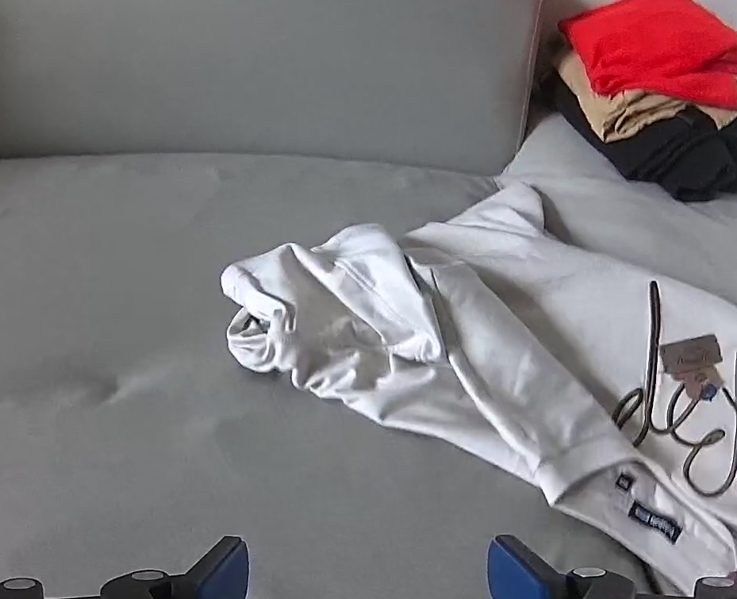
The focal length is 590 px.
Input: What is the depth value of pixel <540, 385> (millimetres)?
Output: 382 mm.
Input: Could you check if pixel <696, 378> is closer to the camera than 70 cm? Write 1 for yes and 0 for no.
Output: 1
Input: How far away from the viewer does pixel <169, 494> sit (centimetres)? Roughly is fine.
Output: 29 cm.
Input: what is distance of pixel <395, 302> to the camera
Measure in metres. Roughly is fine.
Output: 0.39 m.
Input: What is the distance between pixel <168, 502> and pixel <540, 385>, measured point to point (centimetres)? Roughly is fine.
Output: 25 cm.
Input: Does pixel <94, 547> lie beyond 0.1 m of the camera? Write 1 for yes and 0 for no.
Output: 1
